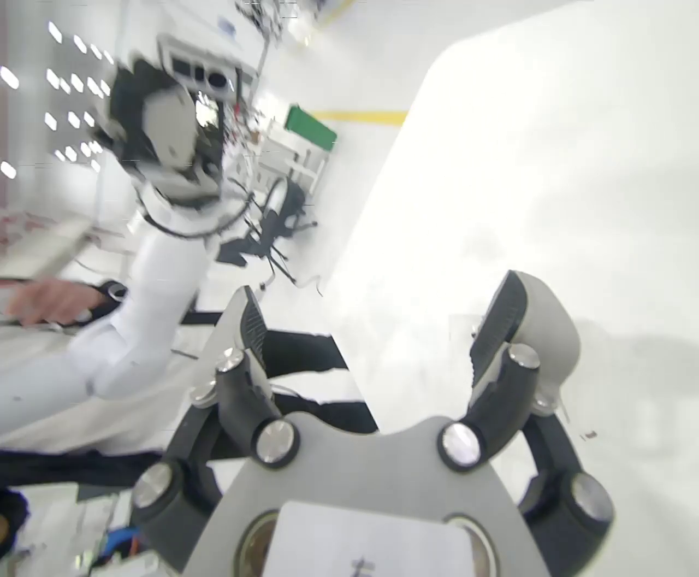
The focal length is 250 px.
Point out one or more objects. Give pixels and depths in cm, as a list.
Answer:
- bright white table (545,136): 27.7 cm

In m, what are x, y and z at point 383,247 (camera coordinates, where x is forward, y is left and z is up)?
(0.451, -0.024, 0.041)

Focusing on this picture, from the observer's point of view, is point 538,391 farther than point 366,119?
No

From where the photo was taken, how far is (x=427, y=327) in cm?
33.5

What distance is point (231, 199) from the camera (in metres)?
0.32

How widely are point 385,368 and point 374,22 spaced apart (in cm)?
339.8

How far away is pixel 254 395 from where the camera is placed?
7.0 cm

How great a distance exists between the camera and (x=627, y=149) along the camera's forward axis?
21.9 cm

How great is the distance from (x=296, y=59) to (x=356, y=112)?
3607 mm

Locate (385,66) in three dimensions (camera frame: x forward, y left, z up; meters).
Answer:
(2.119, -0.133, 1.772)

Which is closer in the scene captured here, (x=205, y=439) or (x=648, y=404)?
(x=205, y=439)

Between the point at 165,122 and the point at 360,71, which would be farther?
the point at 360,71

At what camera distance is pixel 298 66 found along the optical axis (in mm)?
4430

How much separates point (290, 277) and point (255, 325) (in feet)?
9.35

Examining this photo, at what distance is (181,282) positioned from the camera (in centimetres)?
35.4

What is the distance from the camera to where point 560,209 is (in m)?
0.25

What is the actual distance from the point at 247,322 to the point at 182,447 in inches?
1.66

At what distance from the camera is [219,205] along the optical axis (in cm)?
30.7
